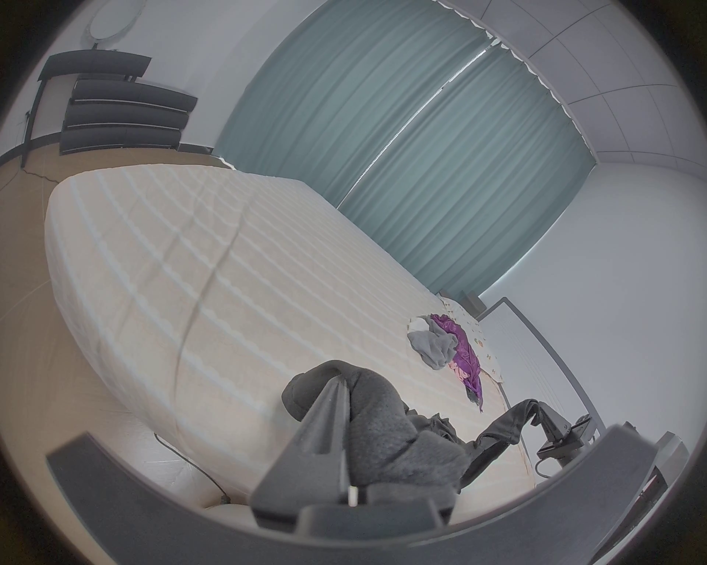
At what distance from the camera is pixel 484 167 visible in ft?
4.272

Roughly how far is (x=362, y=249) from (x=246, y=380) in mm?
925

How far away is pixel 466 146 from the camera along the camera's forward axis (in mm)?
1264

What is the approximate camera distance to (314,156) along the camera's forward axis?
4.988 feet

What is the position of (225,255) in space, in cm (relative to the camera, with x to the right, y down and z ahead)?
(-27.7, -5.8, 36.4)

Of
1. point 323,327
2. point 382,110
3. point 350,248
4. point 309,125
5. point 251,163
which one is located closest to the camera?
point 323,327

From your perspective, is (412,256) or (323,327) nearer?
(323,327)

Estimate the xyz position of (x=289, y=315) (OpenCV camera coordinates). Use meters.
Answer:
(-0.134, 0.068, 0.383)

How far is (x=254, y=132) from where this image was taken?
148.0cm

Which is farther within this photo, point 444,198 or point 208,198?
point 444,198

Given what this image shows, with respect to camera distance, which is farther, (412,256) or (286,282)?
(412,256)

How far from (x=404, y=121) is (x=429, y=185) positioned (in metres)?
0.597

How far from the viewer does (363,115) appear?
130.6cm

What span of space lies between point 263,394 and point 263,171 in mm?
2053

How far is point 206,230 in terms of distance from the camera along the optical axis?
365 millimetres

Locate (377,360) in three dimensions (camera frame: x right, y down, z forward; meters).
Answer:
(0.063, 0.201, 0.466)

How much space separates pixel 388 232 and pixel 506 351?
1.386 metres

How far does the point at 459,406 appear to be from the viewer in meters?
0.554

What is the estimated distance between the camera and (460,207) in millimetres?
1496

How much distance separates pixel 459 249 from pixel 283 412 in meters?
1.870

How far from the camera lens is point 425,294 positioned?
1336 millimetres

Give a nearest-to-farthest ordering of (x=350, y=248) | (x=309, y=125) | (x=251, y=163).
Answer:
(x=350, y=248) < (x=309, y=125) < (x=251, y=163)

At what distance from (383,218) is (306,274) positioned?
1.322m
